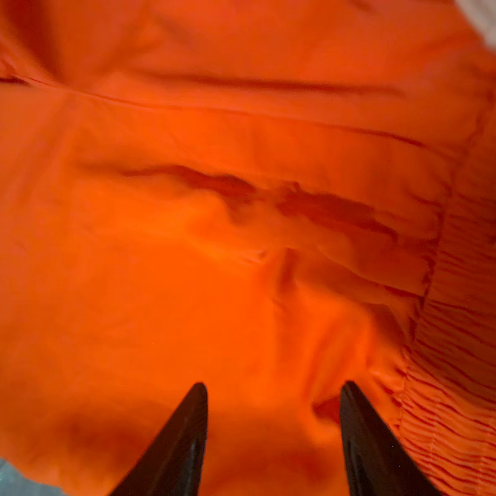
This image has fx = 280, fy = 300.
Input: How should the gripper move laterally to back off from the orange cloth located at 184,191: to the right or to the left?
Output: right
Input: Moving forward 5 inches, would the gripper's fingertips go farther than the orange cloth located at 184,191?
Output: Yes
